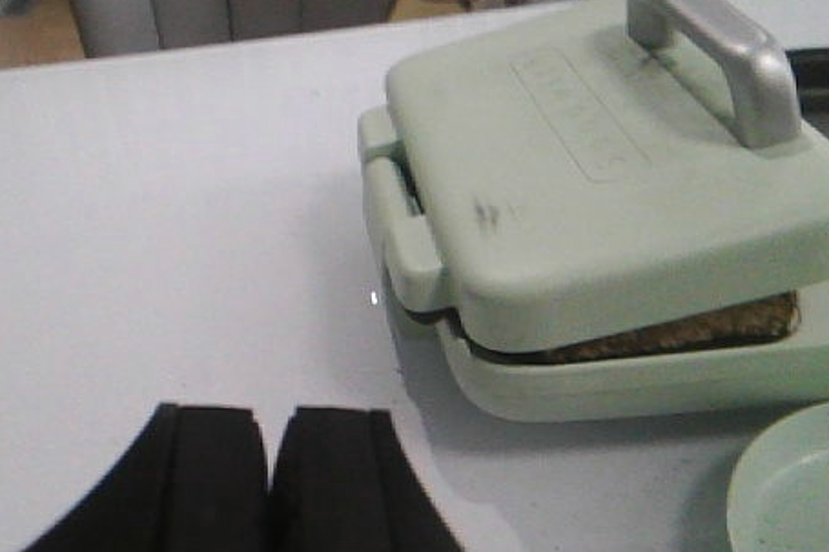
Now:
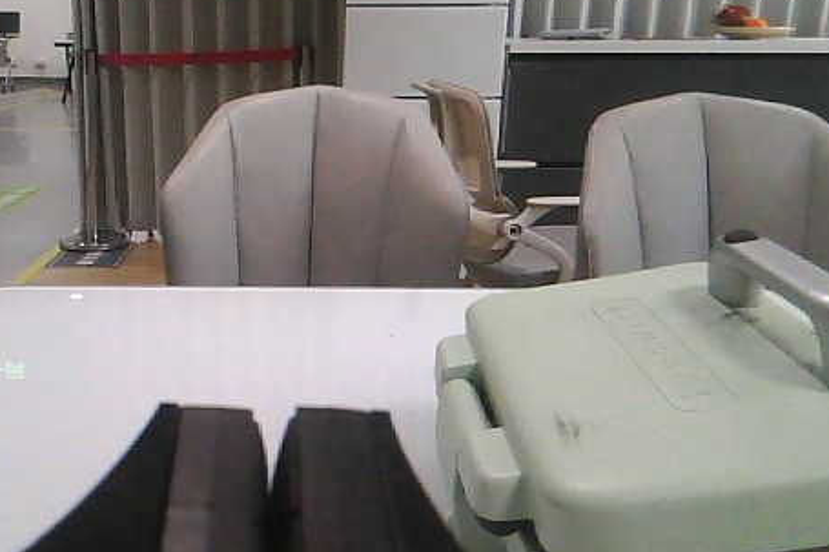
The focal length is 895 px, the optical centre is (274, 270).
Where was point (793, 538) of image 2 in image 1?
[700, 302]
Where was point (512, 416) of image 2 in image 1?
[434, 201]
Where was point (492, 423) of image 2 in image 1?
[416, 208]
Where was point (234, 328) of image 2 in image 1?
[154, 103]
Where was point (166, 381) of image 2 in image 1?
[92, 176]
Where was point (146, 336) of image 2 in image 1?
[63, 124]
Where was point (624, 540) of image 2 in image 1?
[541, 325]
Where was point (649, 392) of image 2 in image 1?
[566, 164]
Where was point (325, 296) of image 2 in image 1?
[245, 50]
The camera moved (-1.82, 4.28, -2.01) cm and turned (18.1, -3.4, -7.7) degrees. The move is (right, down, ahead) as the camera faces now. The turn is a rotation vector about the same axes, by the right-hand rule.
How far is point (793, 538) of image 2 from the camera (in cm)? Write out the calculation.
Same point in image 1: (700, 302)
Lens distortion: small
Without the rotation = (700, 302) rotated by (-18.1, 3.4, 7.7) degrees = (774, 673)
Disparity in y = 673 - 538 = 135 px
Pixels from centre = 673 - 270 = 403 px
Depth = (focal length * move down - pixels from centre * move ahead) / disparity = (895 * 4.28 - 403 * (-2.01)) / 135 = (3830.6 - (-810.03)) / 135 = 4640.63 / 135 = 34.4 cm
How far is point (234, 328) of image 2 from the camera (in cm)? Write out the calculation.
Same point in image 1: (154, 103)
Lens distortion: small
Without the rotation = (154, 103) rotated by (-18.1, 3.4, 7.7) degrees = (213, 377)
Disparity in y = 377 - 328 = 49 px
Pixels from centre = 377 - 270 = 107 px
Depth = (focal length * move down - pixels from centre * move ahead) / disparity = (895 * 4.28 - 107 * (-2.01)) / 49 = (3830.6 - (-215.07)) / 49 = 4045.67 / 49 = 82.6 cm
